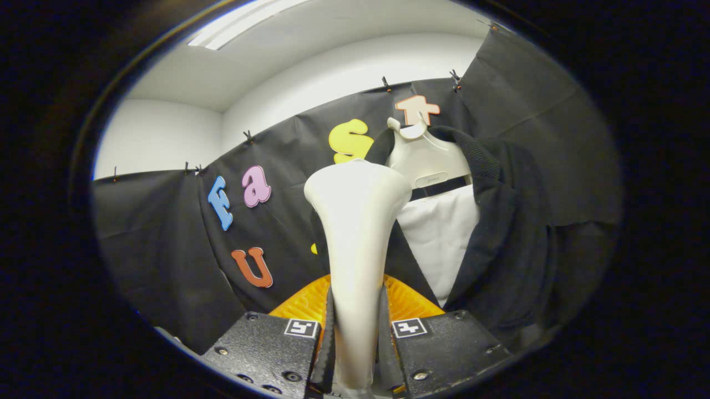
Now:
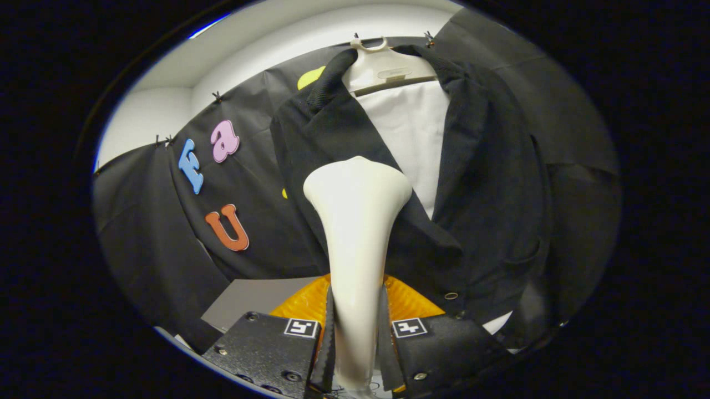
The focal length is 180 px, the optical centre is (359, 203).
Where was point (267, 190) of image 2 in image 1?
[296, 242]
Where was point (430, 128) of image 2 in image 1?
[455, 241]
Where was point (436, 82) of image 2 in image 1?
[469, 190]
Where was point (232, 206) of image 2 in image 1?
[259, 249]
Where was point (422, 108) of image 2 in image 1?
[452, 222]
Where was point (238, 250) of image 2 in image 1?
[260, 286]
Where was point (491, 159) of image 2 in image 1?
[500, 266]
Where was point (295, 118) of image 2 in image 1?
hidden
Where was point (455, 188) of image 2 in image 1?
[465, 291]
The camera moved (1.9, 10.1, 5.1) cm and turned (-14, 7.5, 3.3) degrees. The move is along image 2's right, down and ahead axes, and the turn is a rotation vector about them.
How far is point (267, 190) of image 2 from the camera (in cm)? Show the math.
Match in image 1: (296, 242)
Lens distortion: too large to triangulate
Estimated depth ≈ 70.2 cm
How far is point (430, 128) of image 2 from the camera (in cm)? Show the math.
Match in image 1: (455, 241)
Lens distortion: too large to triangulate
Estimated depth ≈ 18.5 cm
